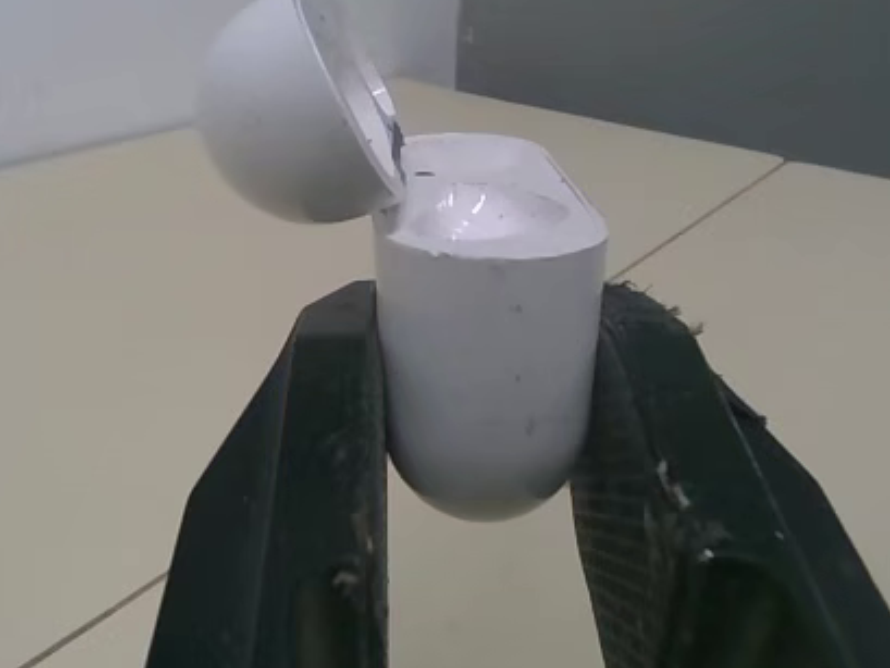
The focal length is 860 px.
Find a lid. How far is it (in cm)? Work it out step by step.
Location: (297, 114)
Endpoints: (242, 11), (345, 218)
Apparent span = sqrt((345 - 242)^2 + (218 - 11)^2) = 231 px
Actual span: about 2.0 cm
Distance = focal length * actual span / apparent span = 860 * 2.0 / 231 = 7.4 cm
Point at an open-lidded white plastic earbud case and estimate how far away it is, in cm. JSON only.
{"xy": [490, 244], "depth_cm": 7.0}
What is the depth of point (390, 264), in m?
0.074
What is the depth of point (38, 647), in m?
0.222
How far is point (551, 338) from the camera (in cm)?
7.2
